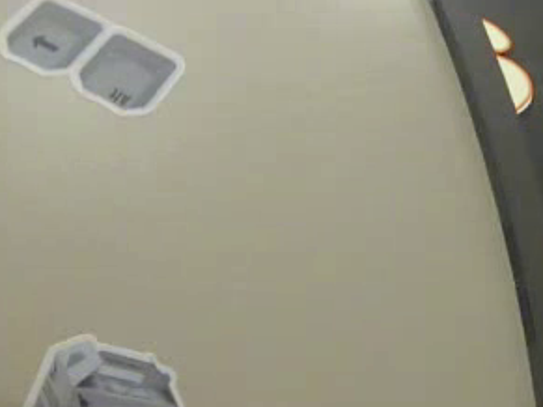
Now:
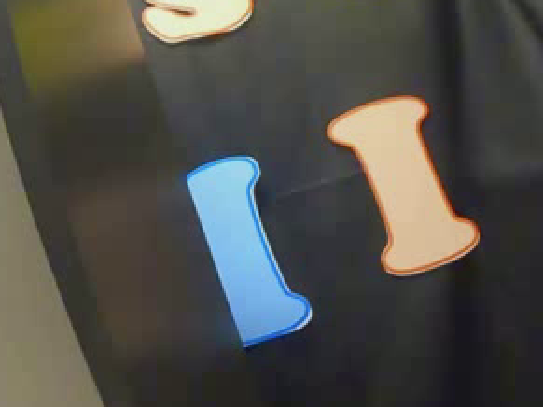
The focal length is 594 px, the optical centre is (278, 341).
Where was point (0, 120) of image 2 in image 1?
[518, 272]
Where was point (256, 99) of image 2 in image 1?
[542, 193]
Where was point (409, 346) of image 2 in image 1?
out of view
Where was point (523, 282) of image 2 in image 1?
out of view
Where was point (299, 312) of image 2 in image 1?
out of view
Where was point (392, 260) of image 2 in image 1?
out of view
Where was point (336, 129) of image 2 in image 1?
out of view
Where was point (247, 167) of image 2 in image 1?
hidden
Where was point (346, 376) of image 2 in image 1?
out of view
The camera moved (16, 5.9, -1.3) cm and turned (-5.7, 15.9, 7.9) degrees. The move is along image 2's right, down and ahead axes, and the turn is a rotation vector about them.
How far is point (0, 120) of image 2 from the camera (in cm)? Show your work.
Match in image 1: (518, 272)
Lens distortion: too large to triangulate
Estimated depth ≈ 24.9 cm
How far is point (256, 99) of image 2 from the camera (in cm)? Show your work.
Match in image 1: (542, 193)
Lens distortion: too large to triangulate
Estimated depth ≈ 88.6 cm
